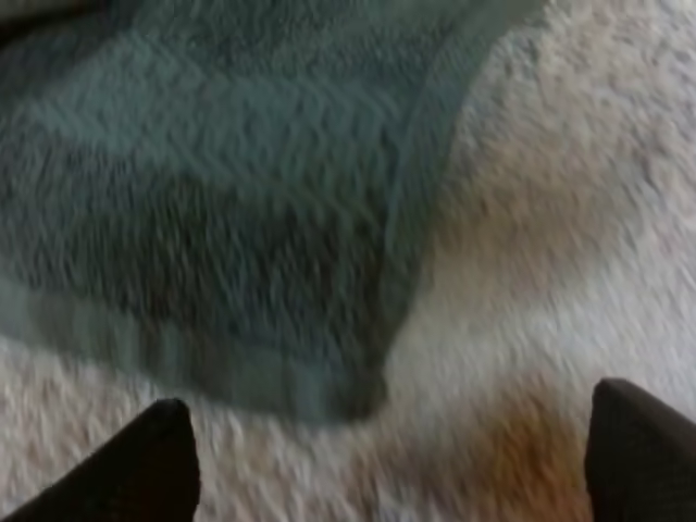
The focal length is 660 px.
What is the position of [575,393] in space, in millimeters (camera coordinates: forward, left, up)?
(140, -45, -25)

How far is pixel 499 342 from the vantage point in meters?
0.141

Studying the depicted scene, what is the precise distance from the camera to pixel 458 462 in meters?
0.138

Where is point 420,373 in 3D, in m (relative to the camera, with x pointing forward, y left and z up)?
(0.141, -0.012, -0.021)

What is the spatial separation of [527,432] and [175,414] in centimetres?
7.8

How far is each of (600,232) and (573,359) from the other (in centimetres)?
2.8

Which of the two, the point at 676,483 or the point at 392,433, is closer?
the point at 676,483

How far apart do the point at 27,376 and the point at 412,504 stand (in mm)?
88

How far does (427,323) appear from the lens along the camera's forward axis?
0.142 m

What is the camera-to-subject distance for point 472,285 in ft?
0.470

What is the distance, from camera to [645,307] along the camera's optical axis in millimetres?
142

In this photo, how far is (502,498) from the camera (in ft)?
0.448

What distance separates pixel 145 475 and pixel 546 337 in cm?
9.0

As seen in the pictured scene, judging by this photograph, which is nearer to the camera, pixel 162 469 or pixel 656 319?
pixel 162 469

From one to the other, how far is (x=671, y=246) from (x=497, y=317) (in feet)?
0.133

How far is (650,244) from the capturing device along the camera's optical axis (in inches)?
5.67

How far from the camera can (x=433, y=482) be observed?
0.137 metres

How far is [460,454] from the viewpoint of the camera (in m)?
0.138

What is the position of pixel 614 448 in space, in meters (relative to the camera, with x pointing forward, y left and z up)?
(0.094, -0.036, -0.025)

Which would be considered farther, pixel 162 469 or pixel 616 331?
pixel 616 331
